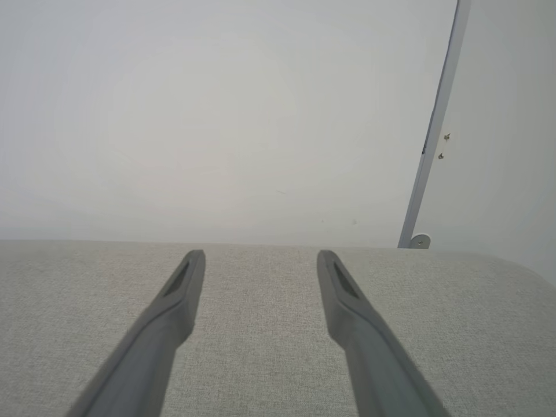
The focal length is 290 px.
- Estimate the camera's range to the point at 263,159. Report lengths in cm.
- ~52 cm
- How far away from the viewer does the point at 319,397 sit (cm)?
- ~22 cm
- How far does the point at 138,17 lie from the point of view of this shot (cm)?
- ~42 cm
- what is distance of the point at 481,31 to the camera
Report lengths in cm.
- ~48 cm
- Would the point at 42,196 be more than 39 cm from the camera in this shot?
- yes
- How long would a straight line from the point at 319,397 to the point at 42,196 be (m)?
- ~0.61 m
